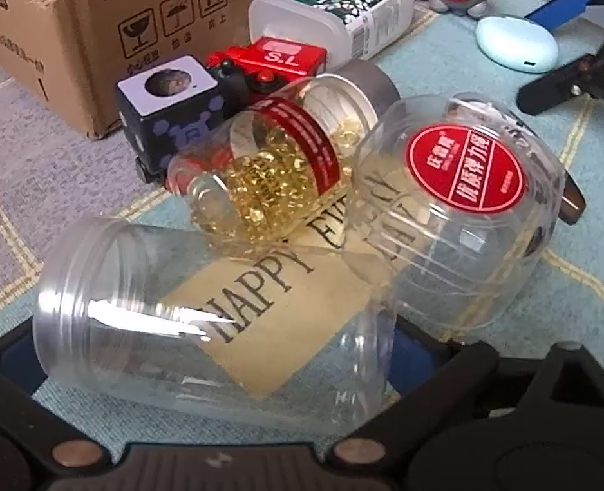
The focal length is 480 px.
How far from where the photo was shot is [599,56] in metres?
0.195

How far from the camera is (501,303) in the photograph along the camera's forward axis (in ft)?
0.492

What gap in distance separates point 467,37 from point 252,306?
26.9cm

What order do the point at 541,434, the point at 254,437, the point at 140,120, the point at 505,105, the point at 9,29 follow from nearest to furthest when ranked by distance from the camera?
1. the point at 541,434
2. the point at 254,437
3. the point at 140,120
4. the point at 9,29
5. the point at 505,105

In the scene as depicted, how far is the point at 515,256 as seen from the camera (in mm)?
143

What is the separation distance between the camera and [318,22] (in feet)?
0.724

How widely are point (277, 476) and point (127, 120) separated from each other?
149 millimetres

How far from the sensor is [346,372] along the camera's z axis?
11.2 centimetres

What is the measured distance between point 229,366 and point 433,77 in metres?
0.216

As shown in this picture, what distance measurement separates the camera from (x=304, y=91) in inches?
6.74

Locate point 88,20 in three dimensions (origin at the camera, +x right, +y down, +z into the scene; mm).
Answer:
(-85, -92, 166)

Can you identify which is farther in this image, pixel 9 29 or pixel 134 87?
pixel 9 29

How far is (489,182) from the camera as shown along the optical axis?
0.500 feet

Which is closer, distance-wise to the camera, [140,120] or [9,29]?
[140,120]

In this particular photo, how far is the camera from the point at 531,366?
95 mm

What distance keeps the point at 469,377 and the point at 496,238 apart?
0.221ft

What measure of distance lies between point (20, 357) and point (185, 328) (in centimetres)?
4.1

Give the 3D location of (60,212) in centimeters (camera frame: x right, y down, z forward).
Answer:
(-10.2, -1.3, 18.6)

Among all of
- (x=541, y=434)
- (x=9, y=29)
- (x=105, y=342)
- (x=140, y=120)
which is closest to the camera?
(x=541, y=434)

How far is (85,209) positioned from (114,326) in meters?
0.101

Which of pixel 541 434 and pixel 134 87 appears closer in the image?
pixel 541 434

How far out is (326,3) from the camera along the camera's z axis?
22.5cm

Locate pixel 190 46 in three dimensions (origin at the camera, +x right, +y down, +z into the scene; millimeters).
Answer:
(-55, -101, 225)
